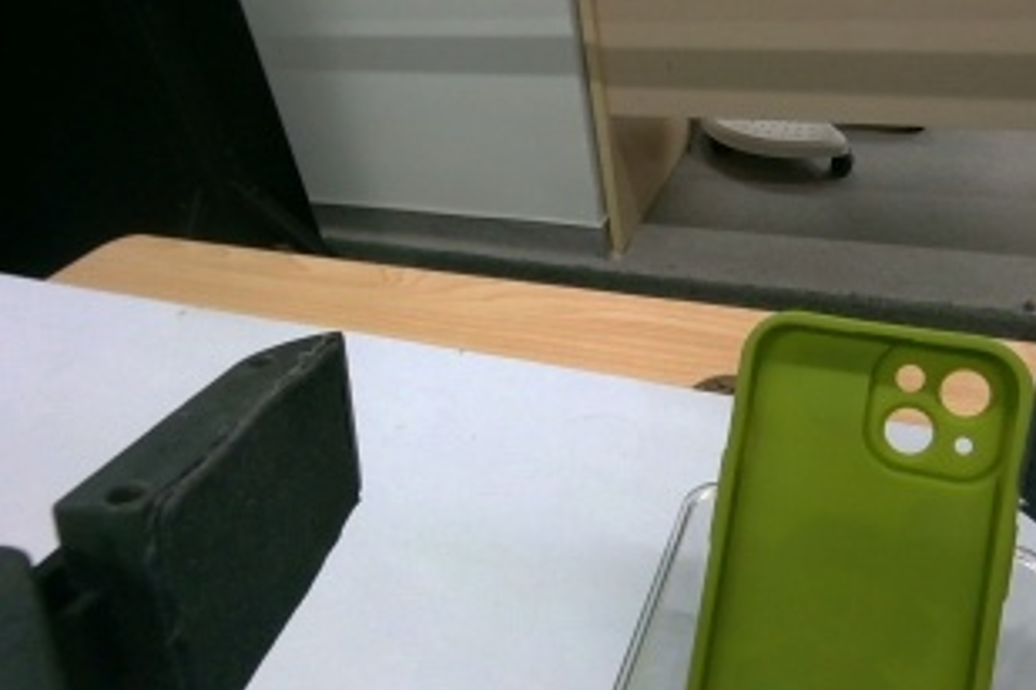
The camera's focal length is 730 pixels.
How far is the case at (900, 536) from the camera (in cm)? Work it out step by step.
Real size ≈ 7.7 cm
Endpoints: (714, 508), (1013, 553)
Size in the image = √((1013 - 714)² + (553 - 508)²) = 302 px
Depth = focal length × real size / size in the image = 730 × 7.7 / 302 = 18.6 cm
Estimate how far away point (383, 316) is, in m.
0.47
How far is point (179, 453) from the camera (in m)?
0.07
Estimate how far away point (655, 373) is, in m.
0.41
